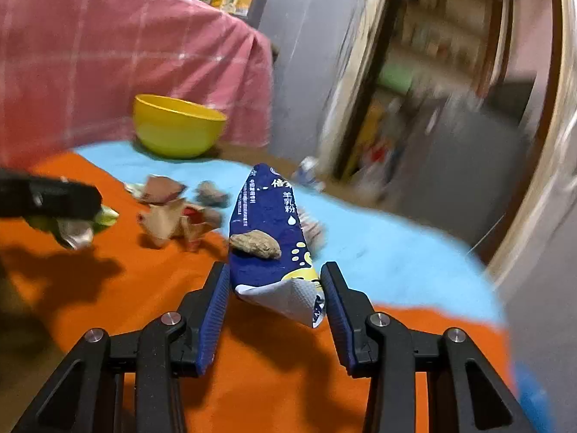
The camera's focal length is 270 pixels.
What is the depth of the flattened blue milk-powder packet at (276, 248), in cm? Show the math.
Actual size ≈ 4.1 cm
Endpoints: (227, 260), (306, 242)
Size in pixels = √((306 - 227)² + (260 - 242)²) = 81 px
Distance = focal length × actual size / size in pixels = 270 × 4.1 / 81 = 13.7 cm
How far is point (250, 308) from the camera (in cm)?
14.0
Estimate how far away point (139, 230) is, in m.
0.178
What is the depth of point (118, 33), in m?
0.261
